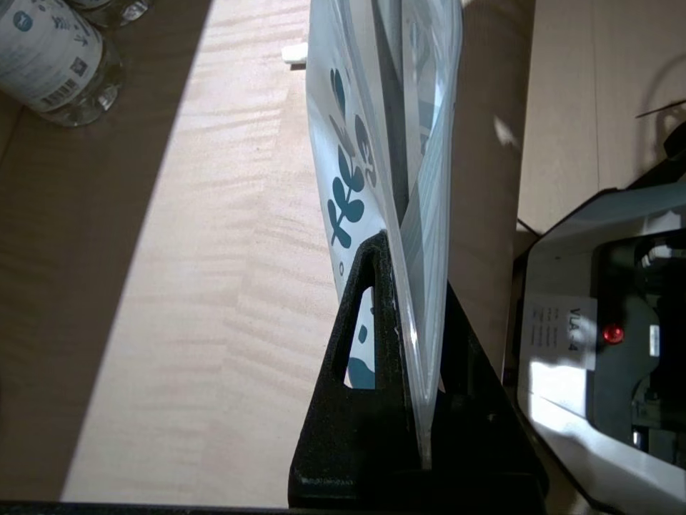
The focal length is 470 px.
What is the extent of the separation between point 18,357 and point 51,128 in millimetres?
167

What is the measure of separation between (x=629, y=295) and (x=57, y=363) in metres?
0.692

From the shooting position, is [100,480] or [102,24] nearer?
[100,480]

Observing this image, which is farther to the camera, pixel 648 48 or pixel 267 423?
pixel 648 48

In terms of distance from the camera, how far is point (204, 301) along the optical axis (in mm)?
255

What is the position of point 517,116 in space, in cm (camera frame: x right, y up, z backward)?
(9.5, 7.6, -25.0)

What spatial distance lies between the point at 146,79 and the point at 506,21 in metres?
0.238

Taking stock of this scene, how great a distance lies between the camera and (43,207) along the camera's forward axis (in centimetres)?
32.1

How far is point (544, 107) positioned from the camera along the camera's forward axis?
40.40 inches

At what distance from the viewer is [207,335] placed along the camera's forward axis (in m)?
0.248

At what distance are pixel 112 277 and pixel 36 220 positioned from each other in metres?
0.088

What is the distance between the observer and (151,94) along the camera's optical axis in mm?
321

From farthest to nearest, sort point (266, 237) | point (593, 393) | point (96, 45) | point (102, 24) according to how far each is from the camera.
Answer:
point (593, 393) → point (102, 24) → point (96, 45) → point (266, 237)

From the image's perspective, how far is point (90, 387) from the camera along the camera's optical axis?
26.3cm

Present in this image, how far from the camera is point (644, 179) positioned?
70.9 centimetres

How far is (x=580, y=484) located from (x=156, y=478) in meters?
0.589

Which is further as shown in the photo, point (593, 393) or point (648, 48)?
point (648, 48)

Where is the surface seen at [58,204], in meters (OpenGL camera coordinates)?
(-0.191, 0.035, -0.317)

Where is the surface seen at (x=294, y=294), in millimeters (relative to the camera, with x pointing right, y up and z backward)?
(-24, -19, -239)

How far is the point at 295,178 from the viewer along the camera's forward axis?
260 millimetres

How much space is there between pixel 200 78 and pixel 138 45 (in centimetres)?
7.2

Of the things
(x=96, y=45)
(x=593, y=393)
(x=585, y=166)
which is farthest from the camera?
(x=585, y=166)

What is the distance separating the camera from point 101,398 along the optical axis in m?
0.258
